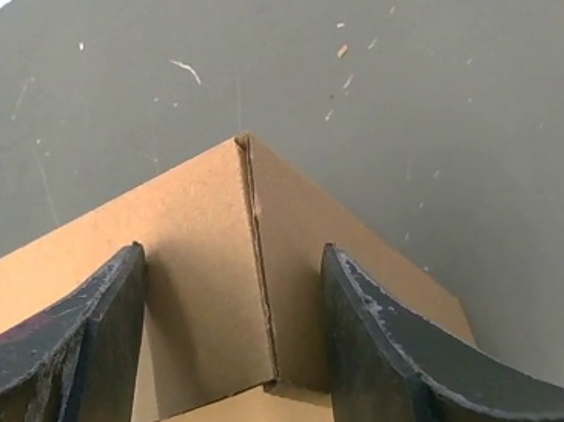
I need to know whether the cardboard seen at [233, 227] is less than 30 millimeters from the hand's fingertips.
yes
